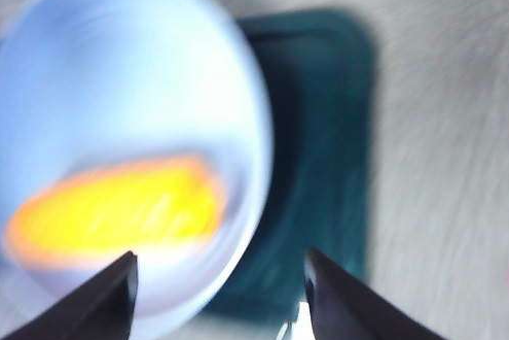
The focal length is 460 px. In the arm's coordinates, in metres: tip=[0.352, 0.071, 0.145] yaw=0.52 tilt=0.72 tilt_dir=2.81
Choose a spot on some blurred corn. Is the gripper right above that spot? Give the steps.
Blurred corn: pixel (119, 212)
Going straight down, the gripper lands at: (337, 247)
Error right in the image ≈ -0.090 m
Error up in the image ≈ 0.014 m
Image right, in the arm's axes = (cos(yaw), sin(yaw)) = (cos(0.52), sin(0.52)) = (0.868, 0.497)
Image up, in the arm's axes = (-sin(yaw), cos(yaw)) = (-0.497, 0.868)
Move = error right * image right + error up * image up = -0.090 * (0.868, 0.497) + 0.014 * (-0.497, 0.868) = (-0.085, -0.033) m
Goal = tip + move = (0.352, 0.071) + (-0.085, -0.033) = (0.267, 0.038) m
Distance to move = sqrt((-0.085)^2 + (-0.033)^2) = 0.091 m
Lined up (within 0.02 m)? 0.091 >= 0.02, so no
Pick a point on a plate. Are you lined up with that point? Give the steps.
Plate: pixel (119, 62)
Going straight down, the gripper lands at: (337, 247)
Error right in the image ≈ -0.120 m
Error up in the image ≈ 0.103 m
Image right, in the arm's axes = (cos(yaw), sin(yaw)) = (cos(0.52), sin(0.52)) = (0.868, 0.497)
Image up, in the arm's axes = (-sin(yaw), cos(yaw)) = (-0.497, 0.868)
Move = error right * image right + error up * image up = -0.120 * (0.868, 0.497) + 0.103 * (-0.497, 0.868) = (-0.155, 0.030) m
Goal = tip + move = (0.352, 0.071) + (-0.155, 0.030) = (0.197, 0.101) m
Distance to move = sqrt((-0.155)^2 + 0.030^2) = 0.158 m
Lined up (within 0.02 m)? 0.158 >= 0.02, so no
